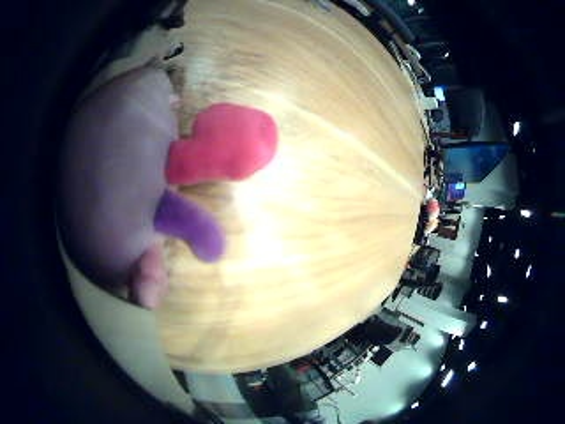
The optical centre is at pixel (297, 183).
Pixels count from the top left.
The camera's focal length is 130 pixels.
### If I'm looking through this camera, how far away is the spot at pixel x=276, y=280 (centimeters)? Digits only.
8.4

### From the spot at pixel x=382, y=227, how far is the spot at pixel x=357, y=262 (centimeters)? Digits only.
6.2

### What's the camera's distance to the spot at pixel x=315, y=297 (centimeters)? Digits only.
10.7

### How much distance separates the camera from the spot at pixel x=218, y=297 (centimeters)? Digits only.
6.4

